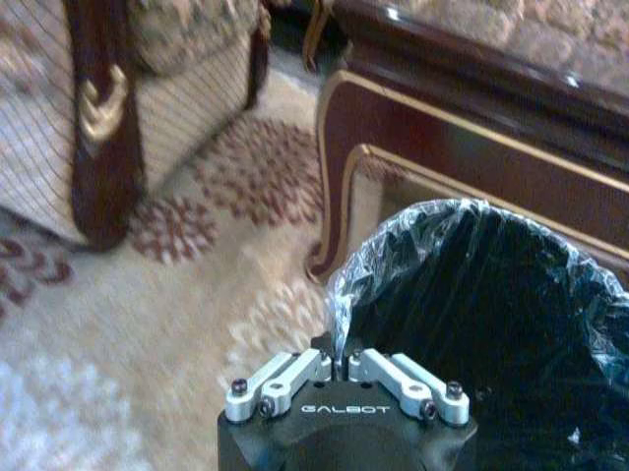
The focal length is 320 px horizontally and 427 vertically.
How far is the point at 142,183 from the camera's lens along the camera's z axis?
31.66 inches

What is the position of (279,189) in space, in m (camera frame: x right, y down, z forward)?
(-0.119, -0.119, 1.082)

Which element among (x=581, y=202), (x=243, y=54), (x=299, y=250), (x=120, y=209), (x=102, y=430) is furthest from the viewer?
(x=243, y=54)

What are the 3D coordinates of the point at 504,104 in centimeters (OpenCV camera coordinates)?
(33.8, -17.5, 56.0)

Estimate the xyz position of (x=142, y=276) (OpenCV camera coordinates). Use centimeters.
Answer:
(-40.1, 7.2, 74.6)

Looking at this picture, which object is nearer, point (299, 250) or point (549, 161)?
point (549, 161)

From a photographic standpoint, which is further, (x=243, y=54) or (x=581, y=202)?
(x=243, y=54)

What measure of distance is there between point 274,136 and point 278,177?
9.20 inches

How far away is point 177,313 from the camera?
0.708m

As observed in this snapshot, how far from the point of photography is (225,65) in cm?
108.3

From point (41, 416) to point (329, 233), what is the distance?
58.7 centimetres

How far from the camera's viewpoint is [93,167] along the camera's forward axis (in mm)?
639

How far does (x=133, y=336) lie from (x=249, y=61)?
905 millimetres

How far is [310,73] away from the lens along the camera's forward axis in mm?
1853

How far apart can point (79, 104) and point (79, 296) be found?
299 mm

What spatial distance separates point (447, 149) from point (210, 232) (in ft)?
2.031

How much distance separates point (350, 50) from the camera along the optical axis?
593 millimetres

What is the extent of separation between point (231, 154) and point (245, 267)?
440 mm

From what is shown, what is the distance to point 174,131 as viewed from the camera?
894mm

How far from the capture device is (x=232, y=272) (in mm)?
814

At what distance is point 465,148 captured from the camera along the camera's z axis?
1.997 ft

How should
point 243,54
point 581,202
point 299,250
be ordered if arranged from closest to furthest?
point 581,202, point 299,250, point 243,54
